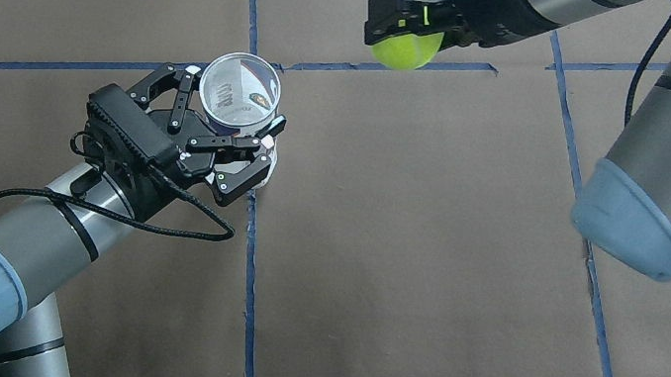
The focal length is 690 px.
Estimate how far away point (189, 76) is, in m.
0.664
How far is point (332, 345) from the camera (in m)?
0.775
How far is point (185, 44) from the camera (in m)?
0.905
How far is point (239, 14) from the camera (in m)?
0.927
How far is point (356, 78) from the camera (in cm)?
89.1
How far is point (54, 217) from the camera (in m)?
0.550
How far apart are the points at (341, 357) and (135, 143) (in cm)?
38.2
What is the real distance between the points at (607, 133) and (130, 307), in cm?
61.9
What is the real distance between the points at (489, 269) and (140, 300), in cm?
40.6
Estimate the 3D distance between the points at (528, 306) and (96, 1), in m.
0.665
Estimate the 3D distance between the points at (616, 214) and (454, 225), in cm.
40.5
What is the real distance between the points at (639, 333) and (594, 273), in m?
0.081
